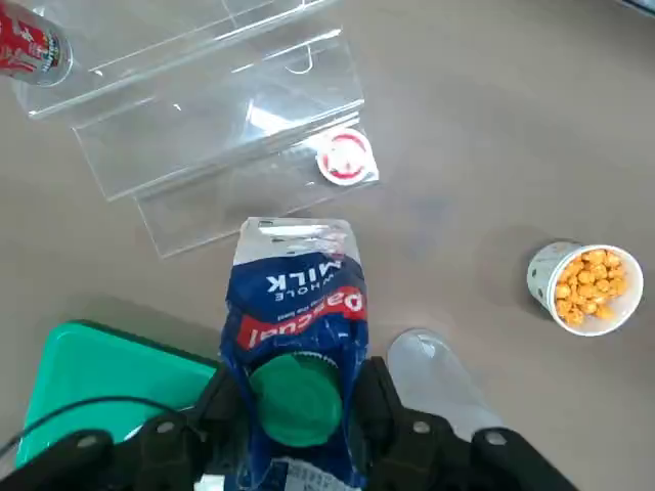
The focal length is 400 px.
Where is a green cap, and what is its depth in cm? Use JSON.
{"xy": [294, 386], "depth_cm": 11.6}
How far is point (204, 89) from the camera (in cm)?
47.7
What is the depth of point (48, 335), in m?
0.513
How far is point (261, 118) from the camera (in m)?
0.486
